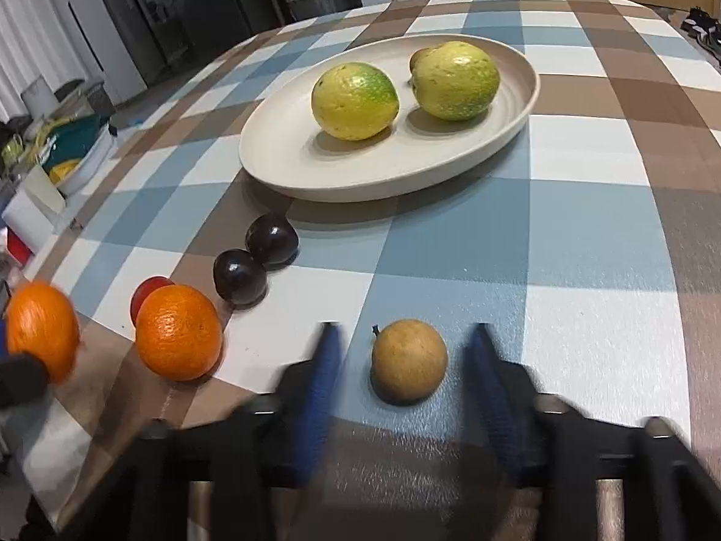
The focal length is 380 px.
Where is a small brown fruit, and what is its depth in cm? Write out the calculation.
Pixel: (409, 358)
Opposite edges: (370, 360), (447, 365)
Size in the image = sqrt((447 - 370)**2 + (365 - 360)**2) = 77 px
Real size ~ 2.4 cm
Distance from the camera = focal length * real size / size in the image = 380 * 2.4 / 77 = 11.8 cm
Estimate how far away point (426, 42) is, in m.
0.274
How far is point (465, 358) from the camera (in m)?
0.126
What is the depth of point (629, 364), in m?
0.109
